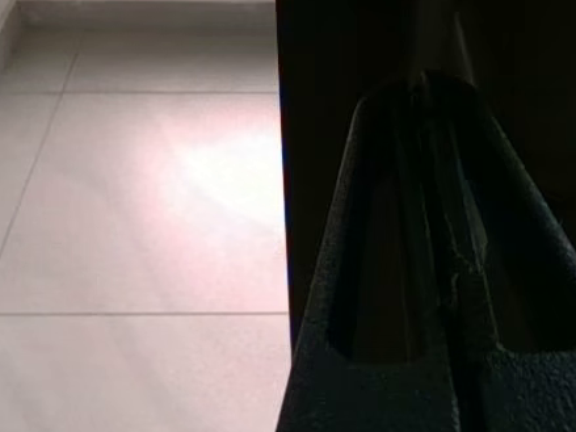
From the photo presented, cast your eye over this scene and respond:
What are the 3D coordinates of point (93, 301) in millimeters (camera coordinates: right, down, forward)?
(-327, 142, 1484)

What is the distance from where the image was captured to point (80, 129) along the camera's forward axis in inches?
69.46

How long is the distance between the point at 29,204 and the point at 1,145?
0.614 ft

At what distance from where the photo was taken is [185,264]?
5.010 ft

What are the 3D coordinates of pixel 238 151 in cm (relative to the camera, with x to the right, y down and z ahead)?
(-9.9, -13.0, 171.0)

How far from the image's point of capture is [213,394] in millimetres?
1351

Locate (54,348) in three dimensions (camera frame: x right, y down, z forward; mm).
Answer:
(-373, 210, 1419)

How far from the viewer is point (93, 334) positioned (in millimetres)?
1436

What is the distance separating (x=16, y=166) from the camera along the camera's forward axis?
5.578 ft

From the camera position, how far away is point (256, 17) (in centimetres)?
198.8

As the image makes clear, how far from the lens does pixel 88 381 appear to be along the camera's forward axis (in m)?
1.376

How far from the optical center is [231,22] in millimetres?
1999

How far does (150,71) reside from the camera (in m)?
1.883
